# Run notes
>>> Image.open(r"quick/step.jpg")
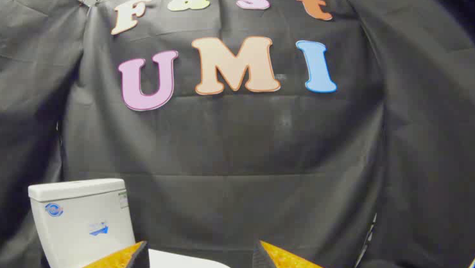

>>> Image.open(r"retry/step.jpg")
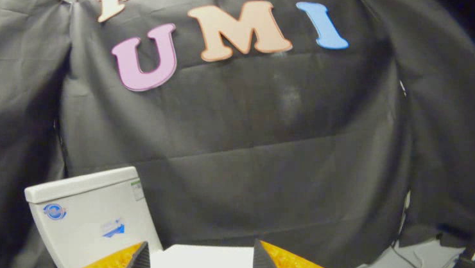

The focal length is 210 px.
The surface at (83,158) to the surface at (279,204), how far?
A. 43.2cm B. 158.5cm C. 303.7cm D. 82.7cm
D.
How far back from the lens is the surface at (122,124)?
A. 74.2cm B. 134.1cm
A.
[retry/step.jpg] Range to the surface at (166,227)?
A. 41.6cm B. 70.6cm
B.
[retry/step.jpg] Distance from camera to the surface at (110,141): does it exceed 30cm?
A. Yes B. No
A.
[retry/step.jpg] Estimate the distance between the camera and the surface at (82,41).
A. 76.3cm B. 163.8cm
A.
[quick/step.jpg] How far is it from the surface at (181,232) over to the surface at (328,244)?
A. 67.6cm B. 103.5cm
A.
